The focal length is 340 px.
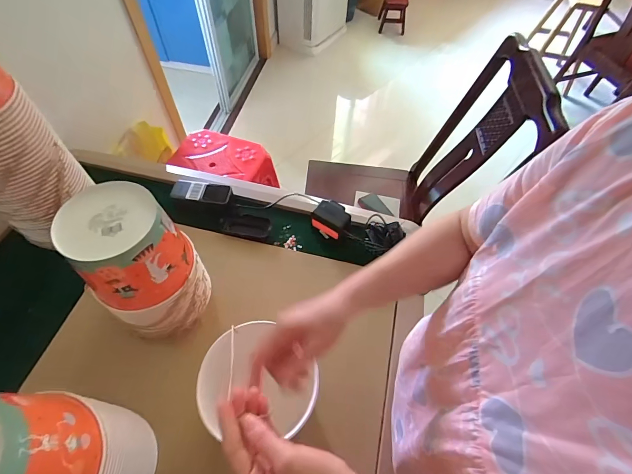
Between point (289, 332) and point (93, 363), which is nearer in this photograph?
point (289, 332)

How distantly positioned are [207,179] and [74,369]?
46.4cm

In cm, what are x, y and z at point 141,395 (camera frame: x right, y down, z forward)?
(-31.8, 28.9, 61.4)

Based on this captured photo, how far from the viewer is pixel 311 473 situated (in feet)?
0.870

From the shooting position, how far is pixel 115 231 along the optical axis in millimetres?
446

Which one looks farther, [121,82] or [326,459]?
[121,82]

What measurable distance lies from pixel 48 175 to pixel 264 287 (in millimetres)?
435

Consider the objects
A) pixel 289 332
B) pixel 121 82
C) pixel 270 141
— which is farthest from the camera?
pixel 270 141

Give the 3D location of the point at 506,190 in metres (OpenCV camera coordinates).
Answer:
(0.194, -0.047, 0.342)

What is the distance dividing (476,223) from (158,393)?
24.26 inches

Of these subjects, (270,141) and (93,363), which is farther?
(270,141)

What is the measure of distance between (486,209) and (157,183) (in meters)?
0.726

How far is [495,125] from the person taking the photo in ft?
2.840

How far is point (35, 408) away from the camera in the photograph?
1.081 ft

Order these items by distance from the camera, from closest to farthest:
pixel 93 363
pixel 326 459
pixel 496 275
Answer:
pixel 326 459 → pixel 496 275 → pixel 93 363

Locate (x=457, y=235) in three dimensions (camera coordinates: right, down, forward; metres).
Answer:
(0.182, -0.002, 0.433)

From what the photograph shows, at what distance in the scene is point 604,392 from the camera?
21.5 centimetres

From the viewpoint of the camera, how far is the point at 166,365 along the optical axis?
0.650 metres

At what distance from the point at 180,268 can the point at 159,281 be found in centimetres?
3.8

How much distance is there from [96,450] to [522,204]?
1.689 feet

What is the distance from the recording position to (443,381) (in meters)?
0.375

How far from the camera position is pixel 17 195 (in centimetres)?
58.4

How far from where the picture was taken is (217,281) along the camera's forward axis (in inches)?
26.71
